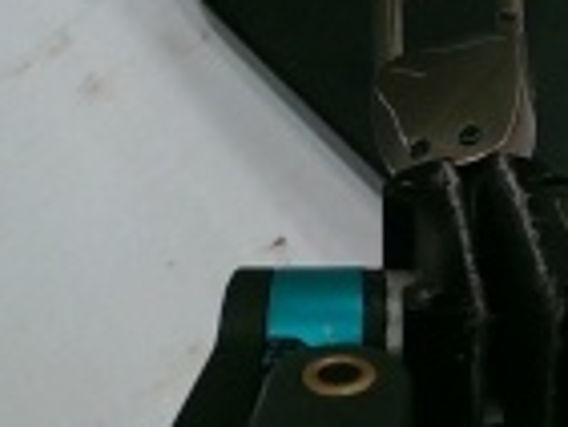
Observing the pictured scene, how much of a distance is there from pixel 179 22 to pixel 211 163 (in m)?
0.081

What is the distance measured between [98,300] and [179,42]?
12.4 centimetres

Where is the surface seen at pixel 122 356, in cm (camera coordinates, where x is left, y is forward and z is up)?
(5.8, 33.3, -5.3)

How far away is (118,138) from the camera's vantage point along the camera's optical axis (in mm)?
383

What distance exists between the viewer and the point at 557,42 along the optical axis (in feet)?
1.113

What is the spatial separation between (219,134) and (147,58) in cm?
6.0

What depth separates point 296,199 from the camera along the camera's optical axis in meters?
0.343

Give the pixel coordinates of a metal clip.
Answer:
(453, 54)

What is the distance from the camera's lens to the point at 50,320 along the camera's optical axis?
35.1cm

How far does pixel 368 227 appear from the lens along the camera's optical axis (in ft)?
1.076

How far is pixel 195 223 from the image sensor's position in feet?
1.154

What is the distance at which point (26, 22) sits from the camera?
0.436 m

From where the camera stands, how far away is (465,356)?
7.8 cm

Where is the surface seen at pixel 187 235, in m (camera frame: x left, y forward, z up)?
(0.037, 0.350, -0.009)
